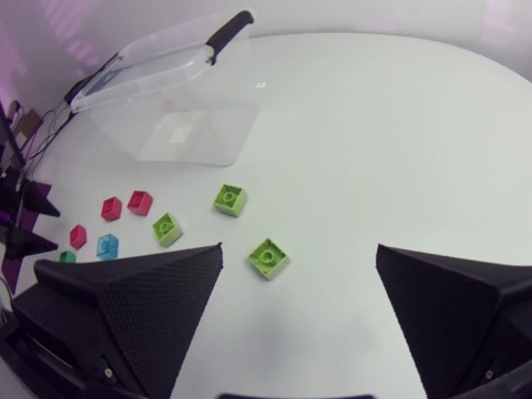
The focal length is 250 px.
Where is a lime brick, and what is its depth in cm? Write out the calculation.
Position in the image: (267, 257)
Edges: (257, 270), (280, 247)
Size in pixels = √((280 - 257)² + (270 - 247)²) = 33 px
Physical size ≈ 3.5 cm
Distance from the camera = focal length × physical size / size in pixels = 250 × 3.5 / 33 = 26.5 cm
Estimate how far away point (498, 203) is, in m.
0.263
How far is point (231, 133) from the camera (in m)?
0.332
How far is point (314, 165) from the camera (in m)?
0.337
